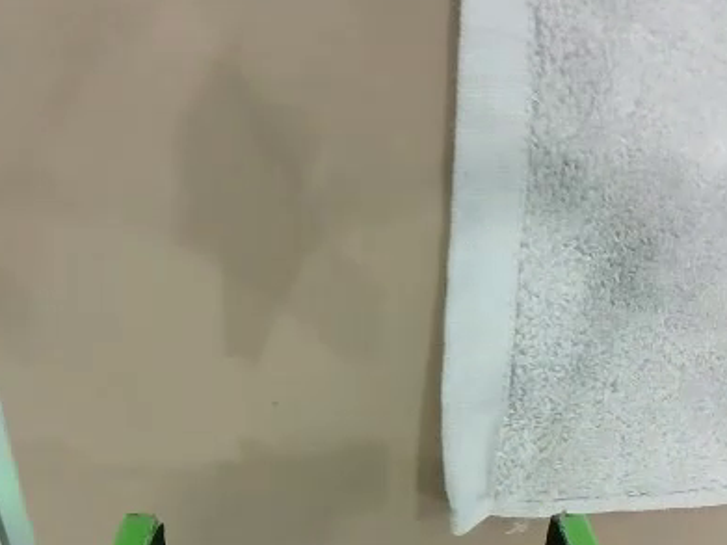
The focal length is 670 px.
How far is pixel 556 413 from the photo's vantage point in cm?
18.1

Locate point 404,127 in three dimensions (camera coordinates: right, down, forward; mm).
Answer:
(10, -35, 159)

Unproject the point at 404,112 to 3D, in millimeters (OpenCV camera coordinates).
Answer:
(10, -38, 158)

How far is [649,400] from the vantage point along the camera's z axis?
18.2 centimetres

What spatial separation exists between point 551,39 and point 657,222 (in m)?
0.06

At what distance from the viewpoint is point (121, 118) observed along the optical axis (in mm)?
155

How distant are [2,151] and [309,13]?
0.09 meters

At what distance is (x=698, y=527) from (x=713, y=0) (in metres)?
0.16

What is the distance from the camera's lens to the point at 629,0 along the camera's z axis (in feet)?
0.50

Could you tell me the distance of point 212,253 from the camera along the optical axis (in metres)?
0.17

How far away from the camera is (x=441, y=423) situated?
18.1 centimetres

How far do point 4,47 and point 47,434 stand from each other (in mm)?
110

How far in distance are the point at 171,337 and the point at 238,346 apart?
0.02 m

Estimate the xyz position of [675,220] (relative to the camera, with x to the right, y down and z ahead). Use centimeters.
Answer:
(8.3, -1.6, 16.7)

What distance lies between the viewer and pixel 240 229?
0.17m

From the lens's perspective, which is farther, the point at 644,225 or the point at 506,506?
the point at 506,506

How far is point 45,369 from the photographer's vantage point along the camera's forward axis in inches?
6.80

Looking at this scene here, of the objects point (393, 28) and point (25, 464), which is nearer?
point (393, 28)

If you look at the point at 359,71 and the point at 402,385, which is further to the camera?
the point at 402,385

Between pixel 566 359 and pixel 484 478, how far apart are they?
4.2 cm

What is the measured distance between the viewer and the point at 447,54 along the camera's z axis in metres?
0.15
